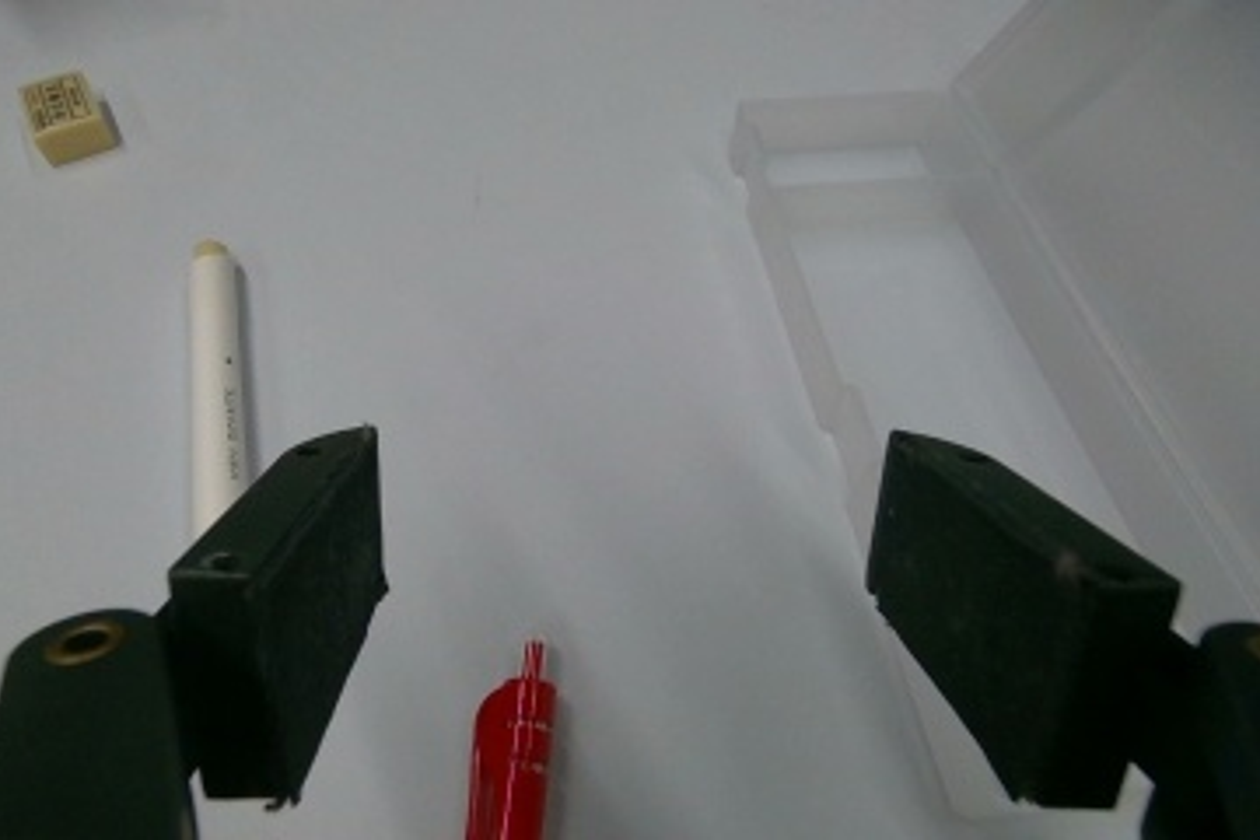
Q1. Seen from the reverse side of a transparent slide of this photo, which side of the red click pen seen at column 512, row 719 is the white pen seen at column 222, row 425 on: left or right?
A1. right

Q2. Is the x-value of the white pen seen at column 222, row 425 larger than that of the red click pen seen at column 512, row 719 in the image?
A2. no

Q3. In a re-render with exponential distance fog, which would show stronger contrast, the small tan eraser seen at column 71, row 131 or the red click pen seen at column 512, row 719?
A3. the red click pen

Q4. With y measured upward from the image's bottom edge, which of the red click pen seen at column 512, row 719 or the white pen seen at column 222, row 425 comes first when sorting by y ascending?
A4. the red click pen

Q5. After applying np.flipud to the image, which would appear higher, the red click pen seen at column 512, row 719 or the white pen seen at column 222, row 425?
A5. the red click pen

Q6. To stretch a string straight from the camera to one object, which needs the shorter string, the small tan eraser seen at column 71, row 131 or the red click pen seen at column 512, row 719?
A6. the red click pen

